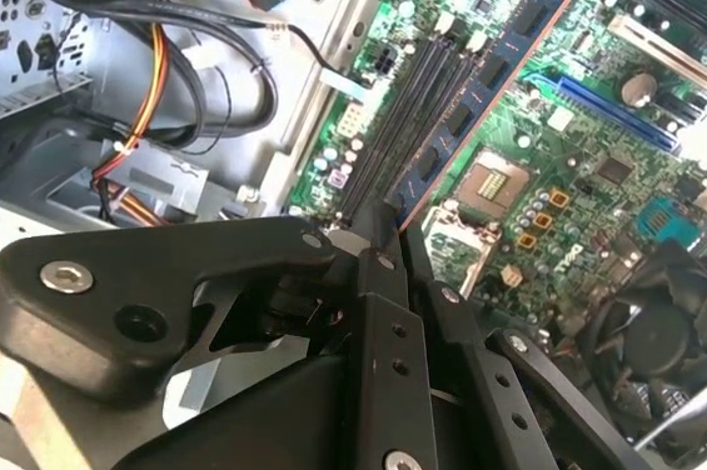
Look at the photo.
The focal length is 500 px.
Query: What would the coordinates of the processor chip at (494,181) be in the camera's reference frame (x right, y down, z forward), in metres?
Result: (0.084, -0.044, 0.335)
